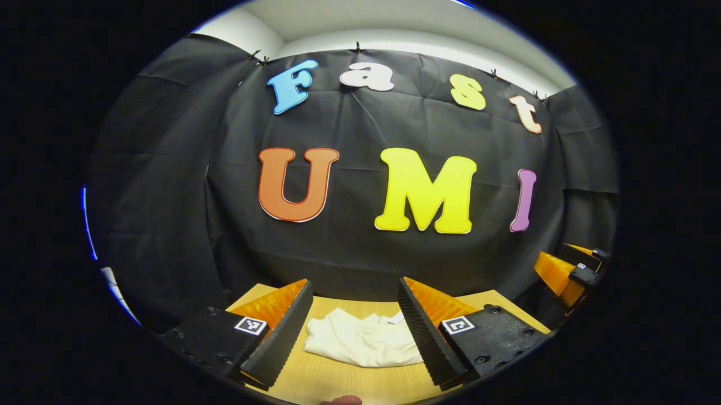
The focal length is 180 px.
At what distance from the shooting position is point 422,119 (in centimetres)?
48.1

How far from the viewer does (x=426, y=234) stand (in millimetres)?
562

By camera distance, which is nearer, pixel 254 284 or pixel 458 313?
pixel 458 313

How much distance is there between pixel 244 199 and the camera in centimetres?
54.7

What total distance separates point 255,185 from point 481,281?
100.2cm

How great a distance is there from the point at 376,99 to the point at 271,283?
86.9 cm

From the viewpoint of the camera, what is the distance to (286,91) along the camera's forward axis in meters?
0.485

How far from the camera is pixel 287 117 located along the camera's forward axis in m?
0.510

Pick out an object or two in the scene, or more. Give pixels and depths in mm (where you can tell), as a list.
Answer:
- garment (360, 341): 383 mm
- bench (337, 385)

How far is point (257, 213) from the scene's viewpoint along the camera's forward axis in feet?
1.864

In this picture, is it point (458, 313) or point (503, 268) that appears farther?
point (503, 268)

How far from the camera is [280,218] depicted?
1.815ft

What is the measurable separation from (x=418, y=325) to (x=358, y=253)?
516 millimetres

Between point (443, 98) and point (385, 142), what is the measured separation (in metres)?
0.305

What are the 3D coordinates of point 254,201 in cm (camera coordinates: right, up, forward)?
(-36.4, 2.1, 56.0)

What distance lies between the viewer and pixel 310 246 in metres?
0.583

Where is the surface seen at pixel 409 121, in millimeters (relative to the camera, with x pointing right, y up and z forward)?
(157, 298, 483)
